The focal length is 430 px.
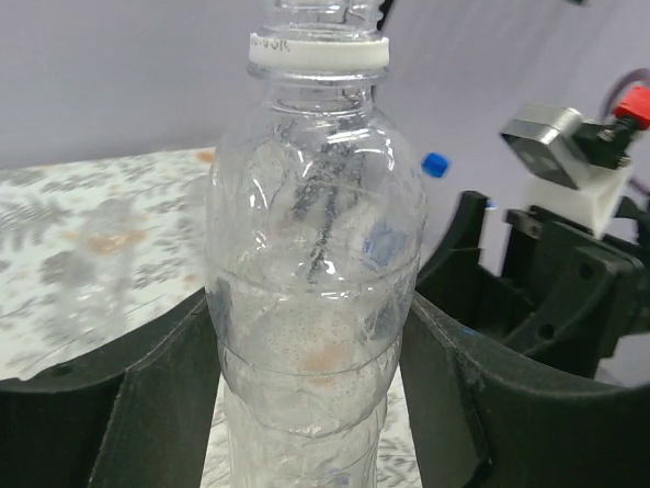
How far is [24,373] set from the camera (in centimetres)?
39.0

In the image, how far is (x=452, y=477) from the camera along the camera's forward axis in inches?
3.46

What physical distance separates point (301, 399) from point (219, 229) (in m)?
0.048

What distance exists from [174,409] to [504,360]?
0.070 m

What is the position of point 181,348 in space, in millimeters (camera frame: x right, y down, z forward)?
(-33, 24, 98)

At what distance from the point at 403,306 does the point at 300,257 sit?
34 mm

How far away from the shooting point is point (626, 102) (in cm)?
20.6

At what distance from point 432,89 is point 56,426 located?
0.814m

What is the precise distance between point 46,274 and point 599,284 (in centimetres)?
52.2

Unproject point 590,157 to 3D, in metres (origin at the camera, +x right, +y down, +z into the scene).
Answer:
(0.133, -0.043, 0.216)

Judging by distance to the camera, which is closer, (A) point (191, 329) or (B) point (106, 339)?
(A) point (191, 329)

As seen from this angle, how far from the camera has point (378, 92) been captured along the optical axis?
845mm

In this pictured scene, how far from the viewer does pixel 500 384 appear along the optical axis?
0.228 feet

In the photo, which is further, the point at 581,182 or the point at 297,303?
the point at 581,182

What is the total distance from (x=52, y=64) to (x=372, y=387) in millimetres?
634

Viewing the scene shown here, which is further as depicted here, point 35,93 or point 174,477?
point 35,93

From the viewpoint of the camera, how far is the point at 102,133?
0.661 m

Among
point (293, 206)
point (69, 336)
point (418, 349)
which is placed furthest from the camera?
point (69, 336)

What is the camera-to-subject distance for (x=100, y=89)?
2.020ft

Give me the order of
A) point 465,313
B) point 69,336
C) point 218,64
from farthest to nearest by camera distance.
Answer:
point 218,64
point 69,336
point 465,313

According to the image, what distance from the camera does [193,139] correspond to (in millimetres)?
802

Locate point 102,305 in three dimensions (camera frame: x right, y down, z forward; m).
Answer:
(-0.248, 0.068, 0.471)

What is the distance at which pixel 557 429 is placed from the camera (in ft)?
0.166
